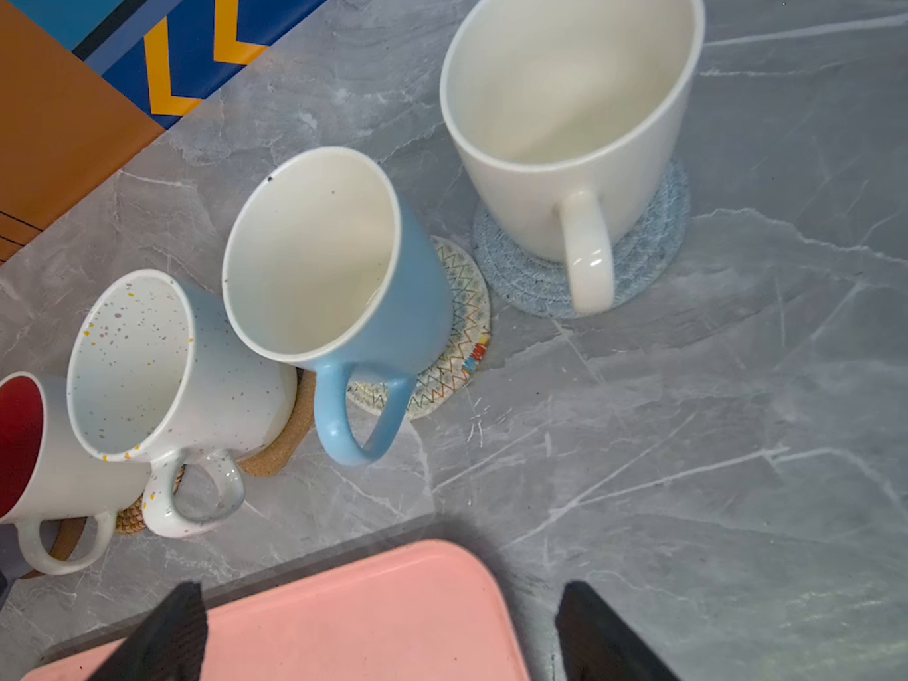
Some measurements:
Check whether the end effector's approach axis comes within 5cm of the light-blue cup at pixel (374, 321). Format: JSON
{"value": true}
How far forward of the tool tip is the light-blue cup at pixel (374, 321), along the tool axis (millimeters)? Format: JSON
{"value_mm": 85}
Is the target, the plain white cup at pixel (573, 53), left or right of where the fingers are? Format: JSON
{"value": "right"}
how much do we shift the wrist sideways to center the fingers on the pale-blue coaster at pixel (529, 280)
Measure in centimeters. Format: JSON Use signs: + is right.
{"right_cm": 8}
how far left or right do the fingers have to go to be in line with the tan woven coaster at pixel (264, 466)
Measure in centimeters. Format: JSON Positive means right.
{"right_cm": -8}
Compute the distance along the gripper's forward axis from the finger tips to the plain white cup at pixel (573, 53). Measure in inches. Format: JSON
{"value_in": 6}
